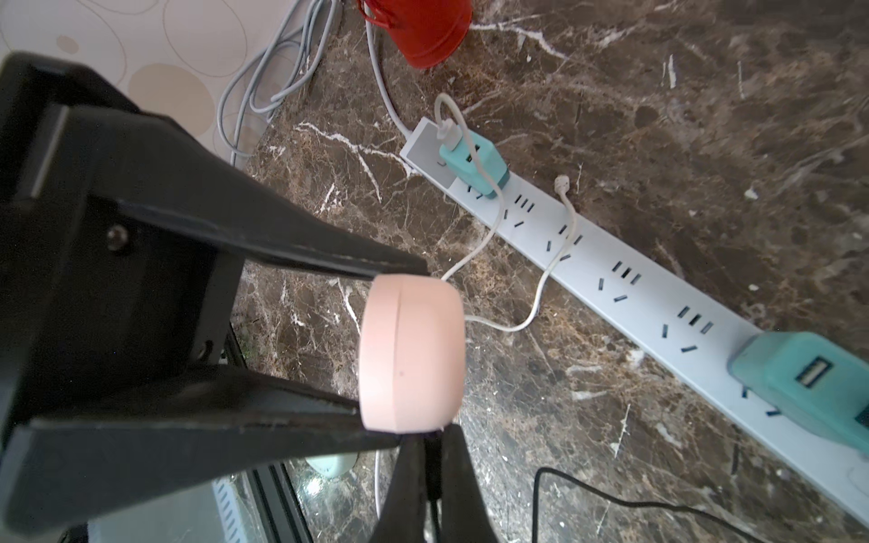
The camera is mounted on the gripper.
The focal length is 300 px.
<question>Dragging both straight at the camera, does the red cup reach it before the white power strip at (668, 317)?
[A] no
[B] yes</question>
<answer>[A]</answer>
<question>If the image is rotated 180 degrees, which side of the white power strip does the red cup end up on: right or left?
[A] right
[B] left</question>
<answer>[A]</answer>
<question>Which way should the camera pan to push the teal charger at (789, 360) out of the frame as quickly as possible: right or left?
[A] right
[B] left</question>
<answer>[B]</answer>
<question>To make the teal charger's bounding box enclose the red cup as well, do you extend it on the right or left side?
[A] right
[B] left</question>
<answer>[B]</answer>
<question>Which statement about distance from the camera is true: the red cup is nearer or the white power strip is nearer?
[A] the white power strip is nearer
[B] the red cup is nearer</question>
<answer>[A]</answer>
